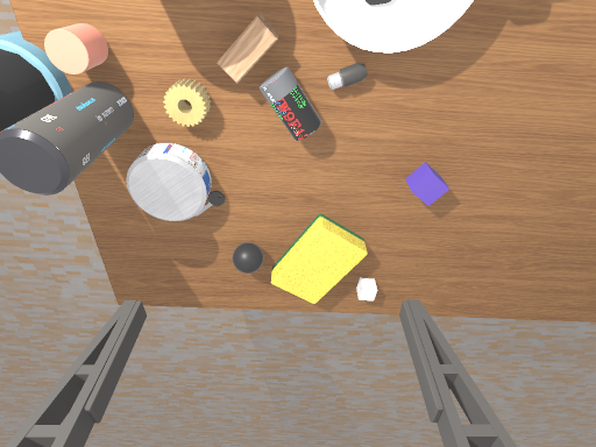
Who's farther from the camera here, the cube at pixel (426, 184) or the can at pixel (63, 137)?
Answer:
the cube
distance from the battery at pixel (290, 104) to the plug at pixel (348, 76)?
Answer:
6.0 cm
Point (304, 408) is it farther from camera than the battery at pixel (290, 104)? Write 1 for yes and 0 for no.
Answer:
1
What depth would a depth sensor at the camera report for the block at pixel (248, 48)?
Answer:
30.4 cm
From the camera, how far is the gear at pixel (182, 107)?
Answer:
35.0 cm
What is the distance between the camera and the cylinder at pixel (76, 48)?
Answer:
29.6 cm
